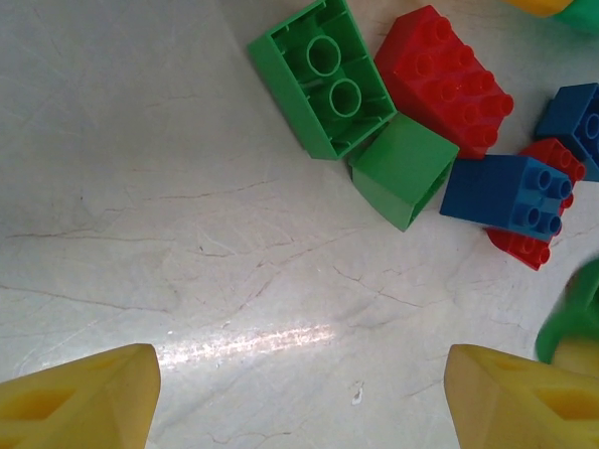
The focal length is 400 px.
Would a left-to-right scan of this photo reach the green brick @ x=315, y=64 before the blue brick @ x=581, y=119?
yes
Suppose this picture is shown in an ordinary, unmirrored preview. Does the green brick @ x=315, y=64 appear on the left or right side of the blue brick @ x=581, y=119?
left
